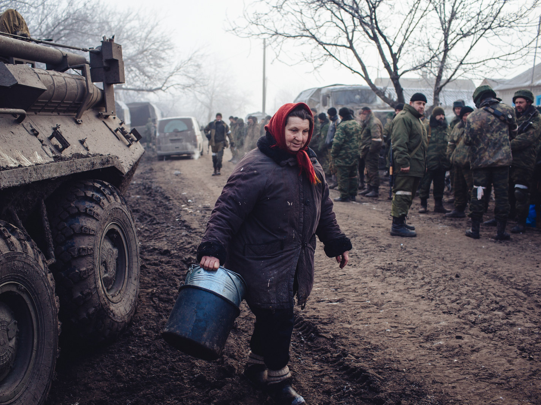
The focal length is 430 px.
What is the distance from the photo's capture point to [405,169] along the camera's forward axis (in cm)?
586

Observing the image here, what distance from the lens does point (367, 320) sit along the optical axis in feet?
11.5

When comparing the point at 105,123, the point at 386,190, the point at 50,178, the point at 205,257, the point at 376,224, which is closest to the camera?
the point at 205,257

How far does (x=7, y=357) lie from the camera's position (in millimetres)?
2048

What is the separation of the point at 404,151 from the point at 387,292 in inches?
97.8

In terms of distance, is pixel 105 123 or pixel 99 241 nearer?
pixel 99 241

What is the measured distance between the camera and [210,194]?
9.57 metres

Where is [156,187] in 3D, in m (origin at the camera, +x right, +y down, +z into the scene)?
(-2.91, -0.39, 10.76)

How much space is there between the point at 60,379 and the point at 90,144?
1.82 m

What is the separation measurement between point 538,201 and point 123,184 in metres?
6.13

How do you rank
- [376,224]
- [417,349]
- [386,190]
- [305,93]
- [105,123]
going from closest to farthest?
[417,349] < [105,123] < [376,224] < [386,190] < [305,93]

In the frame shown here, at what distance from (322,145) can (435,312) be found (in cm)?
796

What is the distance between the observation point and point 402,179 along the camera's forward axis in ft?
19.8

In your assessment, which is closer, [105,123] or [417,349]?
[417,349]

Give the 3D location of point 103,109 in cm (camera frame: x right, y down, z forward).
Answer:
(-165, -92, 417)

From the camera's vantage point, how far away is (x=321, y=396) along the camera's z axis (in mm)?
2568

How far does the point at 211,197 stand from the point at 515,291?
634 cm

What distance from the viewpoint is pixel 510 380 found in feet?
8.82

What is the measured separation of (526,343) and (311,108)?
12570 mm

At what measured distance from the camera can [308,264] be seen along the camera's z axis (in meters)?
2.52

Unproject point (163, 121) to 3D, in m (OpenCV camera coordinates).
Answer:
(-4.46, -3.38, 17.60)

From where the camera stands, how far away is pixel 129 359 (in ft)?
9.54

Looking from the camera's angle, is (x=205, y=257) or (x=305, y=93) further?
(x=305, y=93)
